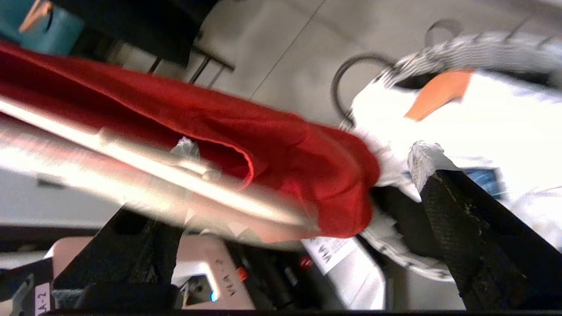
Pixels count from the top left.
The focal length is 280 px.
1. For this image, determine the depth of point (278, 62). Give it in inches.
about 43.8 inches
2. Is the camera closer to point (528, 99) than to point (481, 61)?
yes
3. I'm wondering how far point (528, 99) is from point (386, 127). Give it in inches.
about 7.2 inches
